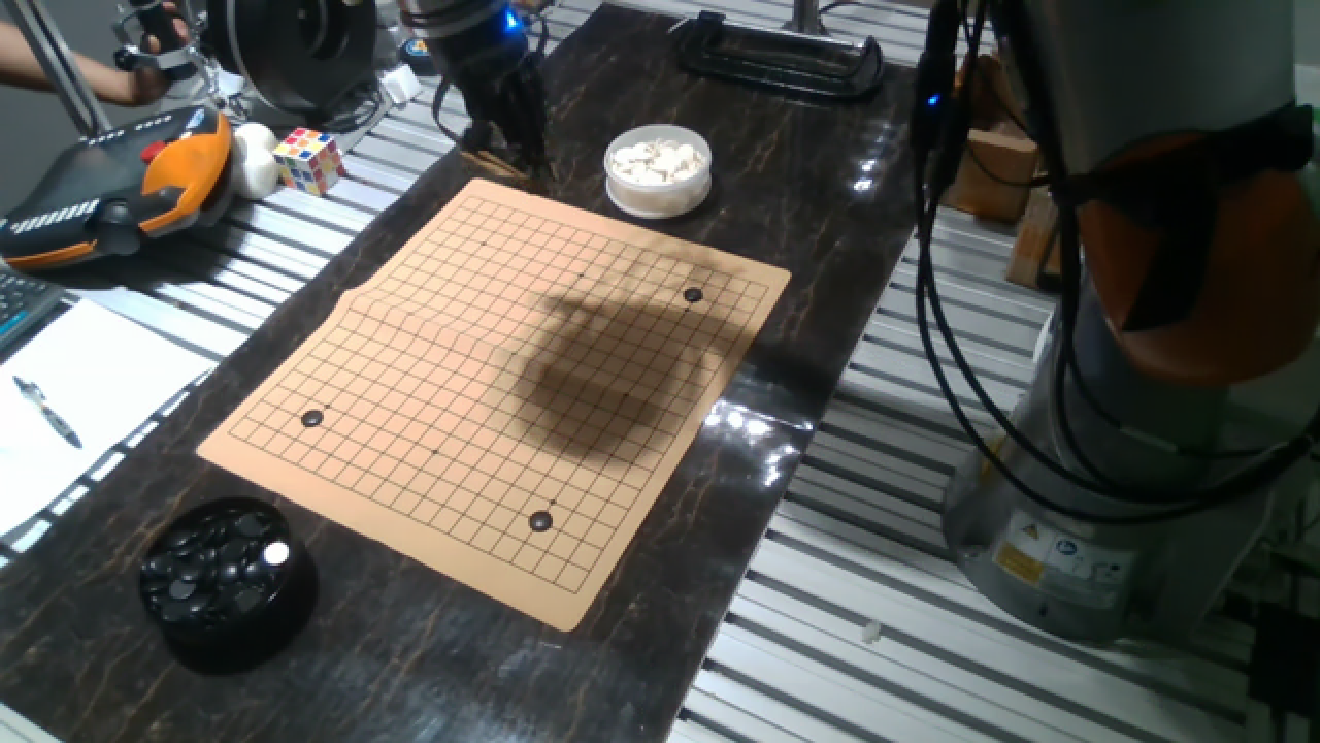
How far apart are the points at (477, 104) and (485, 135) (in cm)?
2.5
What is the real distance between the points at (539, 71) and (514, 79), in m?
0.04
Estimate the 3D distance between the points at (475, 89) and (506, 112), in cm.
3.8
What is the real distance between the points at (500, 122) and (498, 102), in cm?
1.6
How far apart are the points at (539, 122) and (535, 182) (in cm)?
5.2
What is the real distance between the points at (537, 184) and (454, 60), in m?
0.14
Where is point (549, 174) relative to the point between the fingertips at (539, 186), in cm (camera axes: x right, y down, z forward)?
1.0, -1.0, -0.6
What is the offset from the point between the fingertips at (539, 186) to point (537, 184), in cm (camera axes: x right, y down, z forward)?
0.1, 0.2, -1.8
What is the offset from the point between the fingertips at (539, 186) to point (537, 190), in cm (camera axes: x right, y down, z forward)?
0.0, 0.7, -1.8
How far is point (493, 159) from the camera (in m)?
0.76
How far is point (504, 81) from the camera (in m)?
0.76
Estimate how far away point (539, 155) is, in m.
0.83
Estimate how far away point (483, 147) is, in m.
0.74
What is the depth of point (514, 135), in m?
0.78
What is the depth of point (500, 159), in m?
0.76
